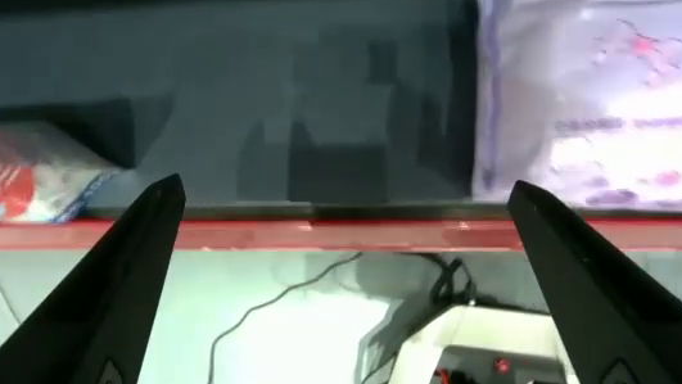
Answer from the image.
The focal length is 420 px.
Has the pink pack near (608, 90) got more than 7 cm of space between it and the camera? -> yes
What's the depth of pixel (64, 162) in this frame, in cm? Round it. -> Close to 23 cm.
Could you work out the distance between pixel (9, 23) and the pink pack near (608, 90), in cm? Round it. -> Looks like 35 cm.
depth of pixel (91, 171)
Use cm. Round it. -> About 25 cm.
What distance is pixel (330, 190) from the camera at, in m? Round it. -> Somewhere near 0.26 m.
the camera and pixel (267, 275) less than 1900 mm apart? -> yes
